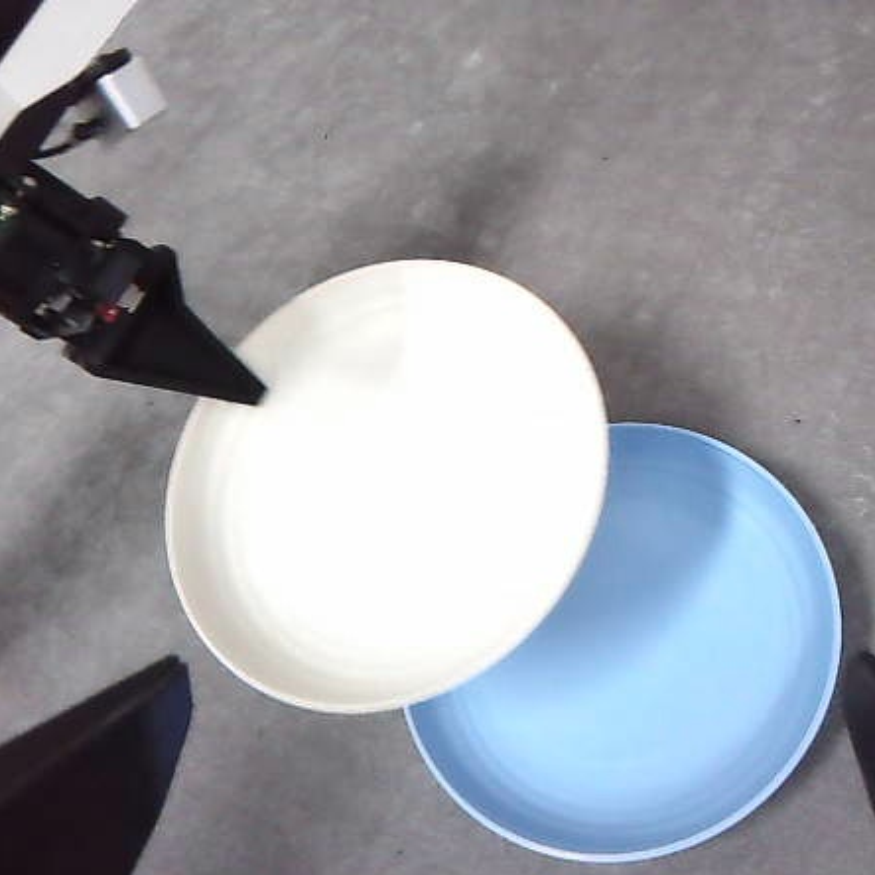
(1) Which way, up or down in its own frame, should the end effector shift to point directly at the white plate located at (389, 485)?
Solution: down
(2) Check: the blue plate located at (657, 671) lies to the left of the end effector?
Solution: No
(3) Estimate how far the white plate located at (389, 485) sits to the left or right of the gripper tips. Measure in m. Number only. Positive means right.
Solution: -0.058
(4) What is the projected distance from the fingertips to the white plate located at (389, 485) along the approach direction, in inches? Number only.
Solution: 10.7
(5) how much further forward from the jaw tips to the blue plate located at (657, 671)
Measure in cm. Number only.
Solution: 23.6
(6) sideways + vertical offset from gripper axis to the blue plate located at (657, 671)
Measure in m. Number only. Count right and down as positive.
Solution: 0.063, 0.157
